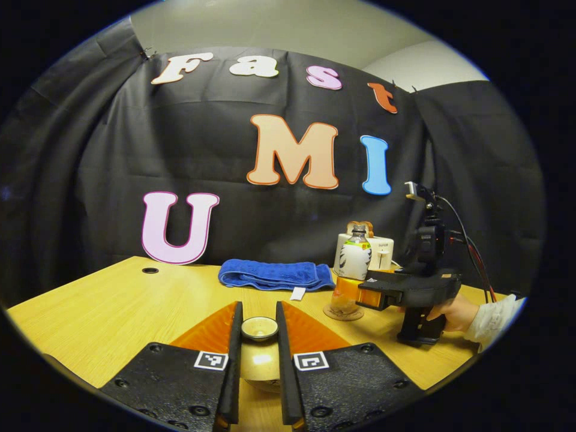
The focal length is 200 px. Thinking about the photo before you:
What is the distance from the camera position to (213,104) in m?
0.625

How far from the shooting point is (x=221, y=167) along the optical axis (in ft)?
2.099

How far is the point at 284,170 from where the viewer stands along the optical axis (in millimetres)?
657

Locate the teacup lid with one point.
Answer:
[259,329]

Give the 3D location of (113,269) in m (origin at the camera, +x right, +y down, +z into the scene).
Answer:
(-0.497, 0.180, 0.364)

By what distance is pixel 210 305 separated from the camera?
1.062ft

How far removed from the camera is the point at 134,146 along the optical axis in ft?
1.793

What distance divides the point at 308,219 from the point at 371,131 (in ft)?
1.748

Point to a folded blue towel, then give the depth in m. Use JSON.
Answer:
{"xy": [273, 275], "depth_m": 0.506}

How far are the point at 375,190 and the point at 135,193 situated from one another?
3.040ft

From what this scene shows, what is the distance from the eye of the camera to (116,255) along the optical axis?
0.488m

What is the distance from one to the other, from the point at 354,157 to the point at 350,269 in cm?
57.2

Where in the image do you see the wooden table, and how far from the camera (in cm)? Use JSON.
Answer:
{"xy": [117, 306], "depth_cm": 20.4}

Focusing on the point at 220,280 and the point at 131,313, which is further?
the point at 220,280

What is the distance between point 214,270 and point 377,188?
0.684 meters

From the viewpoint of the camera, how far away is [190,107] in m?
0.606

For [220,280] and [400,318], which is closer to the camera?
[400,318]

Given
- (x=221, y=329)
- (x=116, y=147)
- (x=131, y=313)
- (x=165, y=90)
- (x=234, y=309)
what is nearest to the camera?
(x=221, y=329)

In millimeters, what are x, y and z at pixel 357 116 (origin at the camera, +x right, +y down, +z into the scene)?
(327, -498, 716)

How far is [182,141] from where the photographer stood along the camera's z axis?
60.9 centimetres
